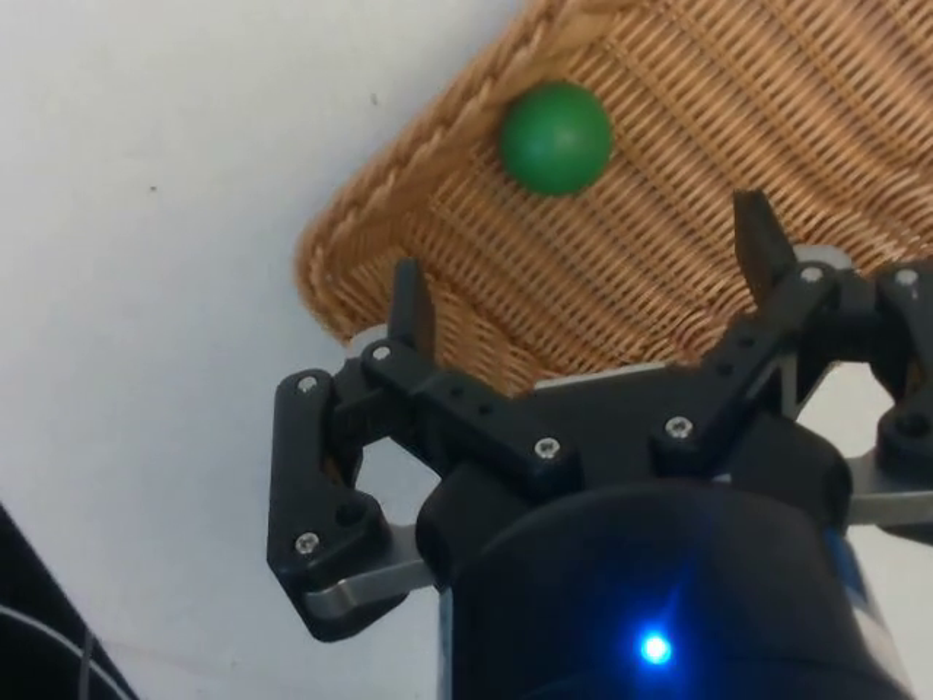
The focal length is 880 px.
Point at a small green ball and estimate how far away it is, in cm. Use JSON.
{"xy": [557, 137], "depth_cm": 33.0}
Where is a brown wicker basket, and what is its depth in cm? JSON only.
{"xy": [439, 191], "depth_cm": 38.9}
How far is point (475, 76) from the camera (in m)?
0.311
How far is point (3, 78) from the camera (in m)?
0.388
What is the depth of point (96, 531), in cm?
56.1
